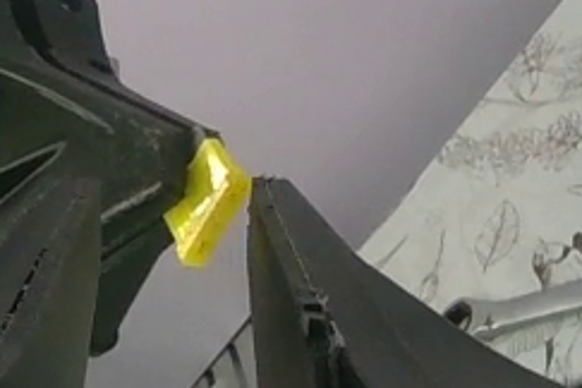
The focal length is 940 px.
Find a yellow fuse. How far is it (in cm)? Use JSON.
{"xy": [216, 195], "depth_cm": 15.4}
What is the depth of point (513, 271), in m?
0.537
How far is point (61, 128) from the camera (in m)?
0.191
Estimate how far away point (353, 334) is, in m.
0.085
